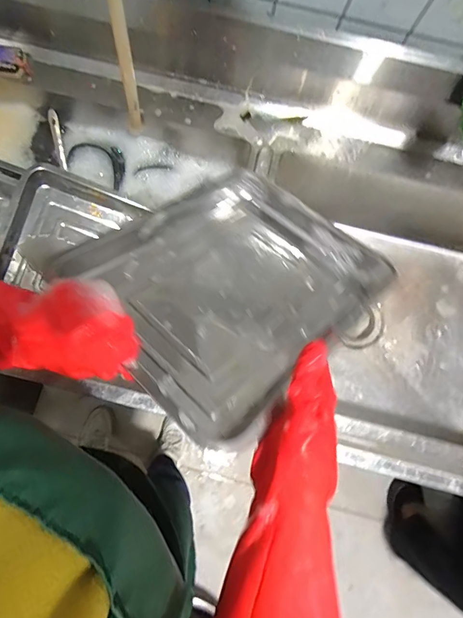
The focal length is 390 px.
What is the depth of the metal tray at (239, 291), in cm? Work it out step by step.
Endpoints: (139, 385), (314, 210)
Real span: about 31.9 cm
Apparent span = sqrt((314 - 139)^2 + (385 - 210)^2) = 247 px
Distance = focal length * real span / apparent span = 390 * 31.9 / 247 = 50.4 cm
